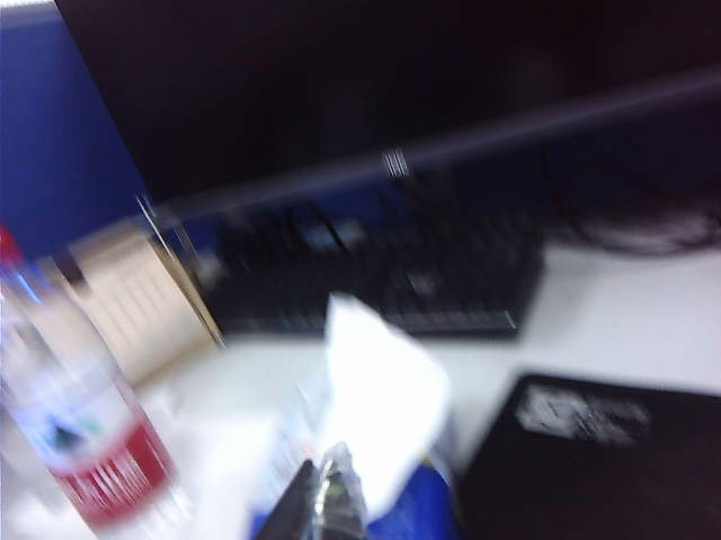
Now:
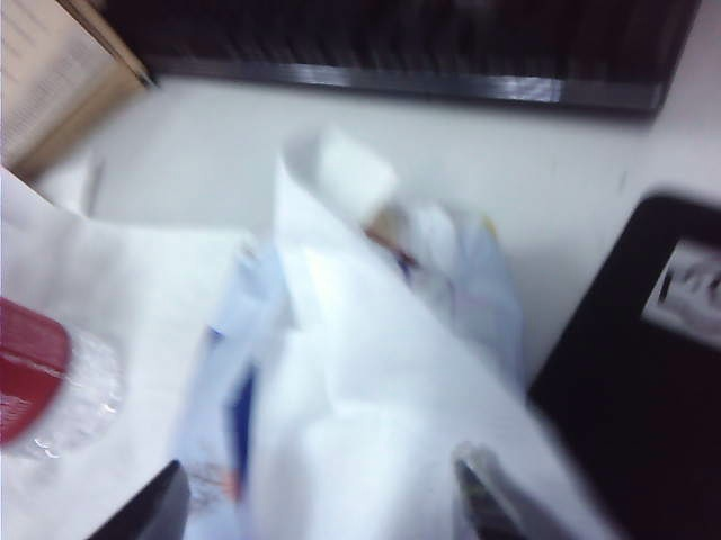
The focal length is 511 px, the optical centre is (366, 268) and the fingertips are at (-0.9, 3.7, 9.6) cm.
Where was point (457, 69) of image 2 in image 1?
[415, 319]
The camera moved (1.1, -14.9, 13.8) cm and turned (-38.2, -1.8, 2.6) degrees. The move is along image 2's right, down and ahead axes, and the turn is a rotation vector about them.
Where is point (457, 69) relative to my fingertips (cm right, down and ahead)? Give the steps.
Same point in image 1: (415, 319)
Lens distortion: small
Corrected for the turn = (415, 319) rotated by (38.2, 1.8, -2.6) degrees = (436, -62)
Parallax in y = -62 − 69 = -131 px
Pixels from centre = -62 − 268 = -330 px
Depth = (focal length × move down − pixels from centre × move ahead) ÷ parallax = (511 × (-14.9) − (-330) × 13.8) ÷ (-131) = (-7613.9 − (-4554)) ÷ (-131) = -3059.9 ÷ (-131) = 23.4 cm
Right of the camera = (x − centre x) × depth ÷ focal length = (457 − 366) × 23.4 ÷ 511 = 4.2 cm
Down from the camera = (y − centre y) × depth ÷ focal length = (69 − 268) × 23.4 ÷ 511 = -9.1 cm
Offset = (right, down, depth) − fingertips = (4.2, -9.1, 23.4) − (-0.9, 3.7, 9.6) = (5.1, -12.8, 13.8) cm
Between the fingers? no
